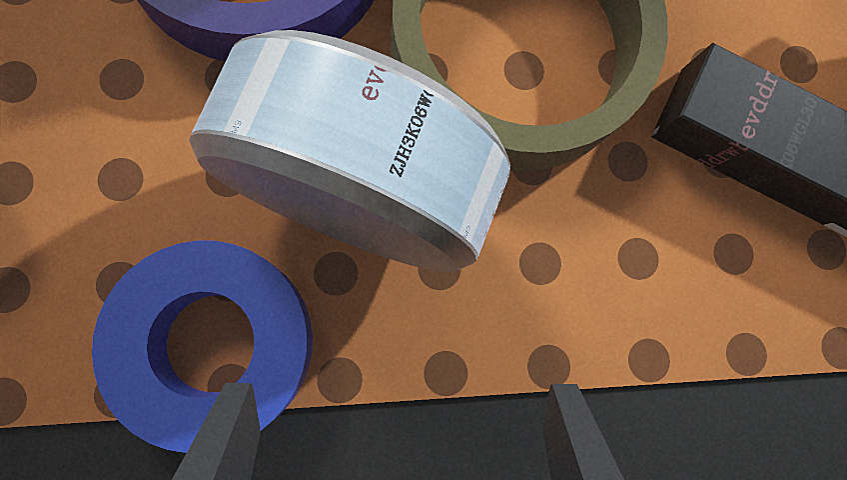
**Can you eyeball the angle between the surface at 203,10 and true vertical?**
90°

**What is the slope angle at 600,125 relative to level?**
0°

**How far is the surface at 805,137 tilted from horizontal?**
0°

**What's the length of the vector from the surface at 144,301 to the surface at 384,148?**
101 millimetres

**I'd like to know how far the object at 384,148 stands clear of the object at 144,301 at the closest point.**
15 millimetres

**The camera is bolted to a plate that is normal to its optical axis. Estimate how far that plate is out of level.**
10°

